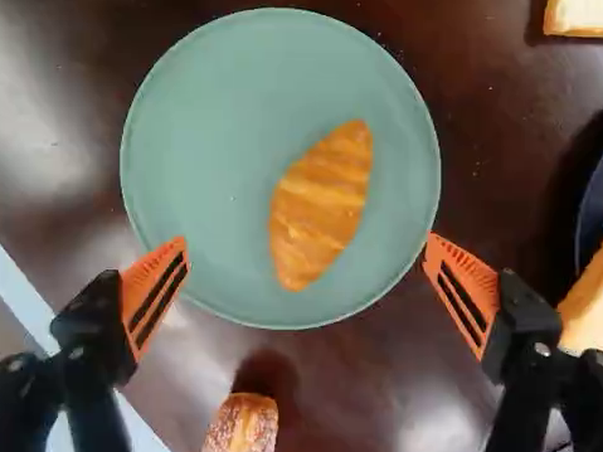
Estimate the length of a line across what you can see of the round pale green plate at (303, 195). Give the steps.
Actual span: about 25.4 cm
Edges: (179, 40), (384, 295)
Span in the image = sqrt((384 - 179)^2 + (295 - 40)^2) = 327 px
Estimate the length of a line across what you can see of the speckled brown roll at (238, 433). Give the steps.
Actual span: about 5.9 cm
Edges: (207, 433), (276, 433)
Span in the image = 276 - 207 = 69 px
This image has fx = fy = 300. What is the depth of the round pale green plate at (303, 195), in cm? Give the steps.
Distance = focal length * actual span / span in the image = 300 * 25.4 / 327 = 23.3 cm
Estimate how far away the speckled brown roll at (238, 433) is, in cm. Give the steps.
Distance = focal length * actual span / span in the image = 300 * 5.9 / 69 = 25.7 cm
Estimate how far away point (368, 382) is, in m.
0.274
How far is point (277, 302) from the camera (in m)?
0.259
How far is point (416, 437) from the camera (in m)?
0.279
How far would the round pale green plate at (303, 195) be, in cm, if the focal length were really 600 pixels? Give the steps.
Distance = focal length * actual span / span in the image = 600 * 25.4 / 327 = 46.6 cm
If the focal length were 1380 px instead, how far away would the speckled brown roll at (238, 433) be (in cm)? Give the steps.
Distance = focal length * actual span / span in the image = 1380 * 5.9 / 69 = 118.0 cm
